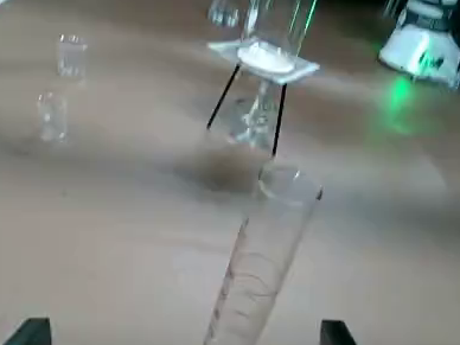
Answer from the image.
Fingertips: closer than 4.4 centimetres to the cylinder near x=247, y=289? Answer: No.
